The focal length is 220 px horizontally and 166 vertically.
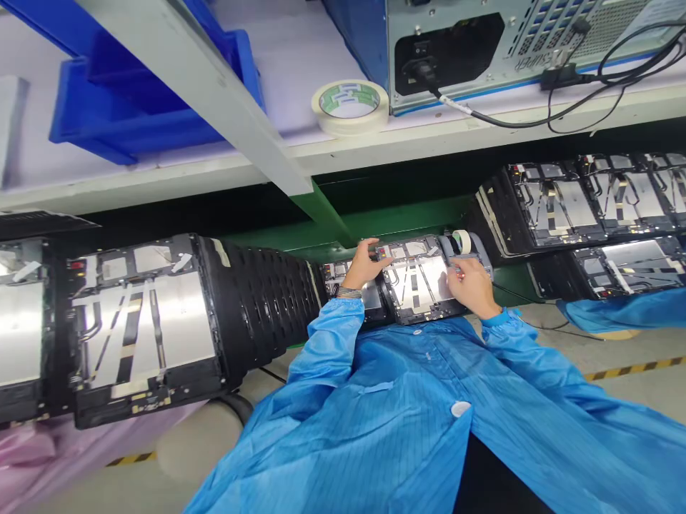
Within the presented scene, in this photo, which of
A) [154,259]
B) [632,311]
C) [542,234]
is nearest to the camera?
[154,259]

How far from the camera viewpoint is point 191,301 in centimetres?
30.4

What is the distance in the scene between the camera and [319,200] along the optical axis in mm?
399

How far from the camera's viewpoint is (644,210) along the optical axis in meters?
0.34

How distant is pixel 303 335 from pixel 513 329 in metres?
0.38

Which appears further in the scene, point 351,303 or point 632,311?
point 632,311

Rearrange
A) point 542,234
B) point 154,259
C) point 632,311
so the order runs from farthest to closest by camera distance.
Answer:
point 632,311
point 542,234
point 154,259

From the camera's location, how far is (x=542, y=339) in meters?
1.13

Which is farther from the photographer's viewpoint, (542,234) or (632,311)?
(632,311)

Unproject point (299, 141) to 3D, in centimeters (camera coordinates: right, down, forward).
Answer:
(-5.5, -20.6, 32.4)

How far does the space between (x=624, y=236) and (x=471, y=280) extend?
34.5cm

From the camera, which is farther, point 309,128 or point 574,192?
point 574,192

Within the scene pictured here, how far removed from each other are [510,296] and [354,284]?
52.2 centimetres

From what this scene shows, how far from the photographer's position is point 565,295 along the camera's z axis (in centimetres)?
47.4

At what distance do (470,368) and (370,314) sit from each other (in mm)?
379

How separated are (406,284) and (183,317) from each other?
1.215 ft

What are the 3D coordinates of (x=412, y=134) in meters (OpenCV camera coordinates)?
(0.096, -0.225, 0.299)

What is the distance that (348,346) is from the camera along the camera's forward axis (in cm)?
39.6

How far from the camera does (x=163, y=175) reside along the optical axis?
362 mm

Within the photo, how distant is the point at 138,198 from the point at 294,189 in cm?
22.1

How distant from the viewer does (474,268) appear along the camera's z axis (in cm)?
38.6

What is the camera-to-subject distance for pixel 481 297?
14.03 inches

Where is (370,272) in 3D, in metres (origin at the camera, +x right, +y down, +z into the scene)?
(0.059, 0.043, 0.460)
